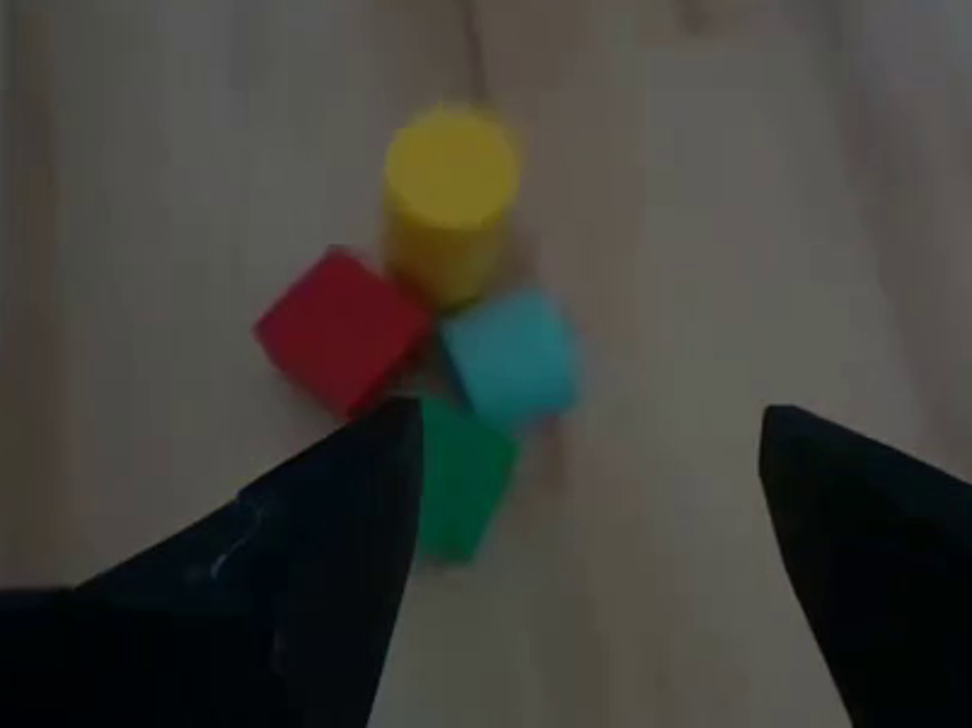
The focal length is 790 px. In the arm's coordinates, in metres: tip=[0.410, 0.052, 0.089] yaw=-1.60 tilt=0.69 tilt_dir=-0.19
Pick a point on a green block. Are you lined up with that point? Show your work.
Green block: pixel (465, 477)
Where the gripper would land if lowered straight down: (516, 495)
Error right in the image ~ -0.015 m
Error up in the image ~ 0.002 m
Image right, in the arm's axes = (cos(yaw), sin(yaw)) = (cos(-1.60), sin(-1.60)) = (-0.029, -1.000)
Image up, in the arm's axes = (-sin(yaw), cos(yaw)) = (1.000, -0.029)
Move = error right * image right + error up * image up = -0.015 * (-0.029, -1.000) + 0.002 * (1.000, -0.029) = (0.002, 0.015) m
Goal = tip + move = (0.410, 0.052) + (0.002, 0.015) = (0.412, 0.067) m
Length of the move = sqrt(0.002**2 + 0.015**2) = 0.015 m
Lined up (within 0.02 m)? 0.015 < 0.02, so yes
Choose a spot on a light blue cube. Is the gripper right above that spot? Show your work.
Light blue cube: pixel (513, 356)
Where the gripper would land if lowered straight down: (516, 495)
Error right in the image ~ -0.003 m
Error up in the image ~ 0.033 m
Image right, in the arm's axes = (cos(yaw), sin(yaw)) = (cos(-1.60), sin(-1.60)) = (-0.029, -1.000)
Image up, in the arm's axes = (-sin(yaw), cos(yaw)) = (1.000, -0.029)
Move = error right * image right + error up * image up = -0.003 * (-0.029, -1.000) + 0.033 * (1.000, -0.029) = (0.033, 0.002) m
Goal = tip + move = (0.410, 0.052) + (0.033, 0.002) = (0.443, 0.054) m
Length of the move = sqrt(0.033**2 + 0.002**2) = 0.033 m
Lined up (within 0.02 m)? 0.033 >= 0.02, so no
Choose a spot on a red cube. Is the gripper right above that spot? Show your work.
Red cube: pixel (339, 330)
Where the gripper would land if lowered straight down: (516, 495)
Error right in the image ~ -0.046 m
Error up in the image ~ 0.035 m
Image right, in the arm's axes = (cos(yaw), sin(yaw)) = (cos(-1.60), sin(-1.60)) = (-0.029, -1.000)
Image up, in the arm's axes = (-sin(yaw), cos(yaw)) = (1.000, -0.029)
Move = error right * image right + error up * image up = -0.046 * (-0.029, -1.000) + 0.035 * (1.000, -0.029) = (0.036, 0.045) m
Goal = tip + move = (0.410, 0.052) + (0.036, 0.045) = (0.446, 0.097) m
Length of the move = sqrt(0.036**2 + 0.045**2) = 0.058 m
Lined up (within 0.02 m)? 0.058 >= 0.02, so no
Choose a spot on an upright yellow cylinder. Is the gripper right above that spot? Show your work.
Upright yellow cylinder: pixel (450, 201)
Where the gripper would land if lowered straight down: (516, 495)
Error right in the image ~ -0.022 m
Error up in the image ~ 0.055 m
Image right, in the arm's axes = (cos(yaw), sin(yaw)) = (cos(-1.60), sin(-1.60)) = (-0.029, -1.000)
Image up, in the arm's axes = (-sin(yaw), cos(yaw)) = (1.000, -0.029)
Move = error right * image right + error up * image up = -0.022 * (-0.029, -1.000) + 0.055 * (1.000, -0.029) = (0.056, 0.020) m
Goal = tip + move = (0.410, 0.052) + (0.056, 0.020) = (0.466, 0.072) m
Length of the move = sqrt(0.056**2 + 0.020**2) = 0.059 m
Lined up (within 0.02 m)? 0.059 >= 0.02, so no
